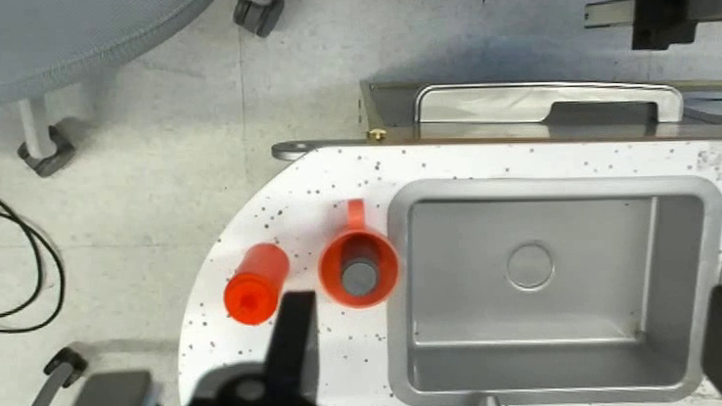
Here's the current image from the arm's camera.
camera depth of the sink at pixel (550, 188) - 52.6 cm
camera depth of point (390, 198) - 52.6 cm
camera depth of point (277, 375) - 12.0 cm
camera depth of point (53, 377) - 107.1 cm
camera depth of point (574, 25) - 104.2 cm
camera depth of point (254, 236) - 53.3 cm
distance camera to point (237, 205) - 110.5 cm
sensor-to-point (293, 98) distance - 106.7 cm
